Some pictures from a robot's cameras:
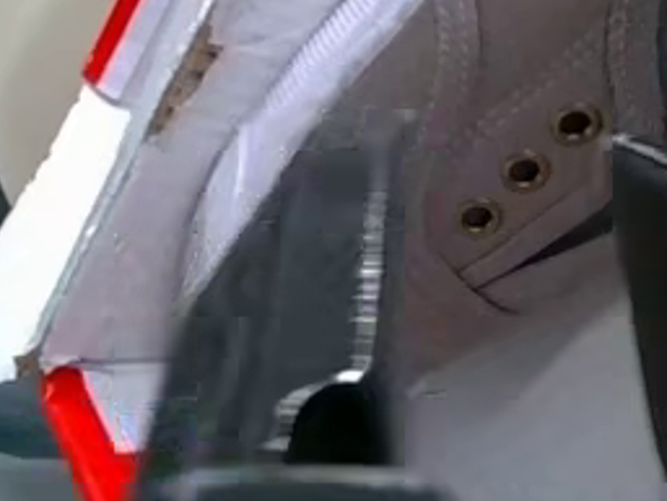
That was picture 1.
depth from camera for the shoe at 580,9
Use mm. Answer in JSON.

{"answer_mm": 161}

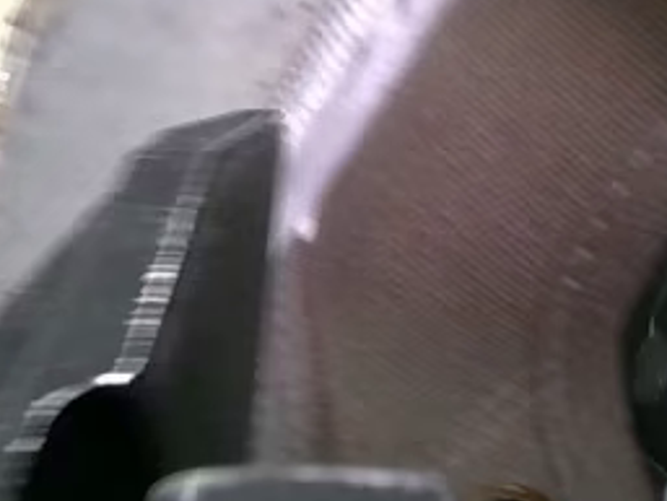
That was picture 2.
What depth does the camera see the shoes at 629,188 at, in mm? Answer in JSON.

{"answer_mm": 84}

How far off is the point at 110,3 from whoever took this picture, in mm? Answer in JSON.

{"answer_mm": 101}

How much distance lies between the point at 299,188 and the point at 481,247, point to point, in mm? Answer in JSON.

{"answer_mm": 22}

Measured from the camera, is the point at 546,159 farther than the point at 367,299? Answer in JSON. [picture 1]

{"answer": true}

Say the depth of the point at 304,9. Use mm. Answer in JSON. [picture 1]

{"answer_mm": 180}

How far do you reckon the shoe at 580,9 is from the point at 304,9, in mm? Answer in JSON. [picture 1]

{"answer_mm": 49}

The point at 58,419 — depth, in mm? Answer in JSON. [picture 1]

{"answer_mm": 206}

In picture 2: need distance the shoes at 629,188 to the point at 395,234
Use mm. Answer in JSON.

{"answer_mm": 24}

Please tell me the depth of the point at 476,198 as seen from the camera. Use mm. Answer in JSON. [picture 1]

{"answer_mm": 182}

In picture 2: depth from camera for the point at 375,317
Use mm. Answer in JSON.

{"answer_mm": 99}

